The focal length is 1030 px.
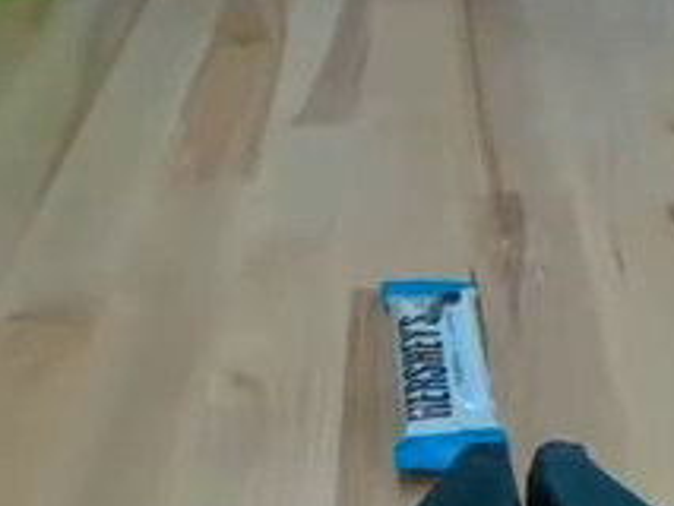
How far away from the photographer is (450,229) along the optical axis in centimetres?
41.2

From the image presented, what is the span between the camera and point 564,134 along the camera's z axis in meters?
0.472

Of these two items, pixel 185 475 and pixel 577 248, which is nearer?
pixel 185 475

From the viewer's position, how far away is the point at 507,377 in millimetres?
335

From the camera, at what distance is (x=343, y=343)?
0.357 meters

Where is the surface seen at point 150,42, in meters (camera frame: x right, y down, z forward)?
(-0.101, -0.115, 0.589)

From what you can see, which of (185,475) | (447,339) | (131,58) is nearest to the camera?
(185,475)

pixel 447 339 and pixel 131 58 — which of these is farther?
pixel 131 58

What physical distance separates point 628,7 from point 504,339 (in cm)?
31.5

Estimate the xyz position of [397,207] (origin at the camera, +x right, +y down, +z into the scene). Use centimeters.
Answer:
(2.6, -1.8, 42.8)

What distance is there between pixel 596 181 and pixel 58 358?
0.749 feet

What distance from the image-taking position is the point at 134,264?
1.333 ft

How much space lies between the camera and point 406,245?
403mm

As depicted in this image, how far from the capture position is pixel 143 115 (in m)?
0.514

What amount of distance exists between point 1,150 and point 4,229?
0.073 metres

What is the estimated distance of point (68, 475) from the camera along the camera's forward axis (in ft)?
1.031

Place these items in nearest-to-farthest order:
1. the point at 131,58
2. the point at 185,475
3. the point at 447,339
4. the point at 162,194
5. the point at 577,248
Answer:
the point at 185,475
the point at 447,339
the point at 577,248
the point at 162,194
the point at 131,58

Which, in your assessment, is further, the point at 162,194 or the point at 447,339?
the point at 162,194

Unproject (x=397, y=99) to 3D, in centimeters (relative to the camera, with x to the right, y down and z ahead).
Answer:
(3.1, -7.4, 51.1)

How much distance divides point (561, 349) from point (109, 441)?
0.495 feet

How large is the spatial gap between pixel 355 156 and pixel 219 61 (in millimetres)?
132

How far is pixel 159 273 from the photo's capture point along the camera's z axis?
1.315 ft

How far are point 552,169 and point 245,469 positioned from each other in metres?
0.207
